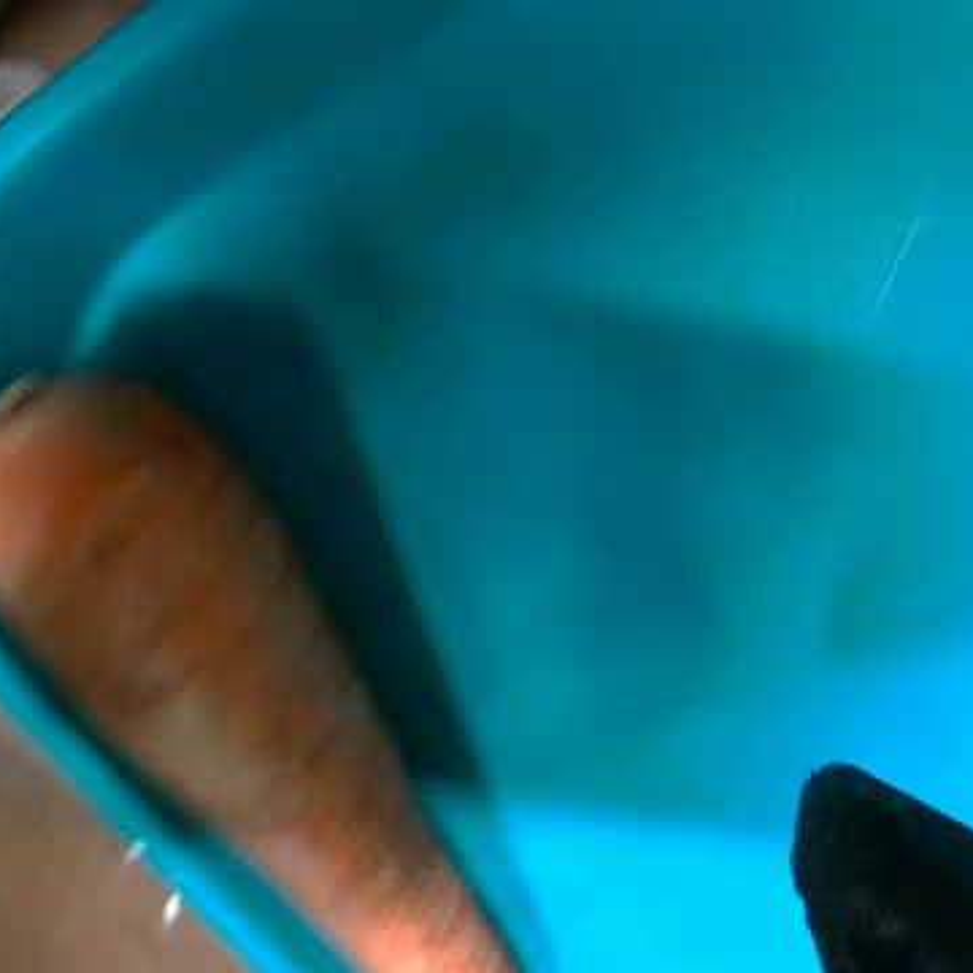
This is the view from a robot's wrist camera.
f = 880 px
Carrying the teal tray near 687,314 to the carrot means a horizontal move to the left in the frame.
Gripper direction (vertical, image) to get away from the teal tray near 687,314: down.
